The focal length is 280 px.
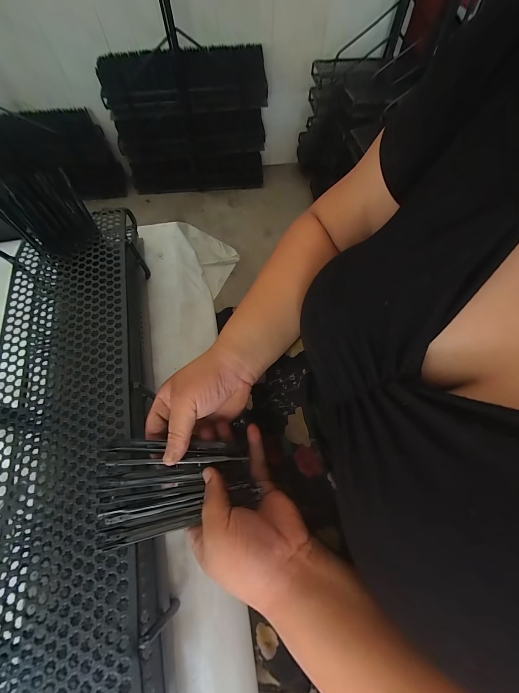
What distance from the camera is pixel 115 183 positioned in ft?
3.862

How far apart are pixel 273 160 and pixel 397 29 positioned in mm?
600

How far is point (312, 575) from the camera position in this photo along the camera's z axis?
20.3 centimetres

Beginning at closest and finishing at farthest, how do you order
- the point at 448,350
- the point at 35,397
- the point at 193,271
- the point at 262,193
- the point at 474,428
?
the point at 474,428
the point at 448,350
the point at 35,397
the point at 193,271
the point at 262,193

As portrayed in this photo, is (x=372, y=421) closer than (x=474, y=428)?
No

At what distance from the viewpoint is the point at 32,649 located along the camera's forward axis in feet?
0.674

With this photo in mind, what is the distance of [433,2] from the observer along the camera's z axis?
97.4cm

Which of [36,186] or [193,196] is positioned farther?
[193,196]

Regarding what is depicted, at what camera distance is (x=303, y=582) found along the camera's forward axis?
0.653 feet

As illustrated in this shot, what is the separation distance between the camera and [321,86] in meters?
1.025

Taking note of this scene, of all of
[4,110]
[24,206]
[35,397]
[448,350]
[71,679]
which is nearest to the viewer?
[448,350]

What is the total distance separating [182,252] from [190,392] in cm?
31.6

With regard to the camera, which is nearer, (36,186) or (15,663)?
(15,663)

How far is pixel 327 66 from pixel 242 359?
50.17 inches

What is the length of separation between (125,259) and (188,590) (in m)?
0.395

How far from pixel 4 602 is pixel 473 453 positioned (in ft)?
1.147

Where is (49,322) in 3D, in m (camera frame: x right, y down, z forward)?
(-0.242, -0.028, 0.317)

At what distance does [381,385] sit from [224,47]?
1.398 metres

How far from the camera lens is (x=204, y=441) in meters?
0.274

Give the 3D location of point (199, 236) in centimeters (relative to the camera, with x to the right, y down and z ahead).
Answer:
(-12.4, -22.9, 57.2)

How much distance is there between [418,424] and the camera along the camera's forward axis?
15.8 centimetres

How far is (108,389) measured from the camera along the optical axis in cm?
29.2

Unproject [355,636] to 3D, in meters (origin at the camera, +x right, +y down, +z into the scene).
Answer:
(0.064, 0.193, 0.184)
